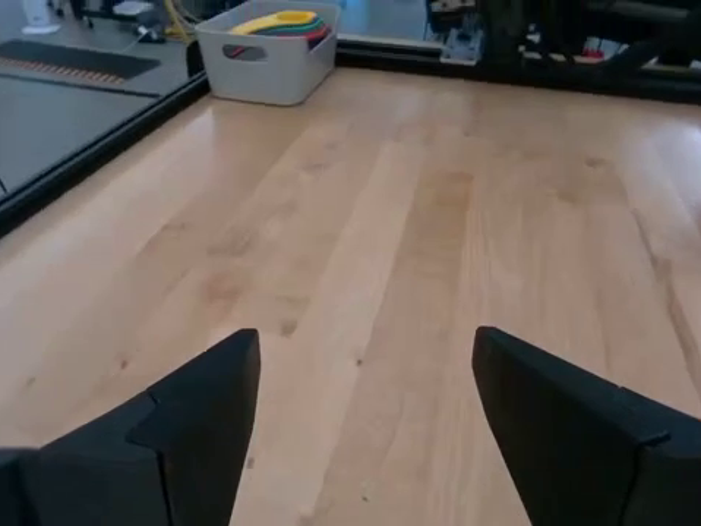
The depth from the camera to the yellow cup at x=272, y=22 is 606 mm.
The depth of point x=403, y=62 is 698 mm.
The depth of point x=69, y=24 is 4087 mm.
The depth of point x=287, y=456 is 235 mm.
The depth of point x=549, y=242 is 385 mm.
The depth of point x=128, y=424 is 61 mm.
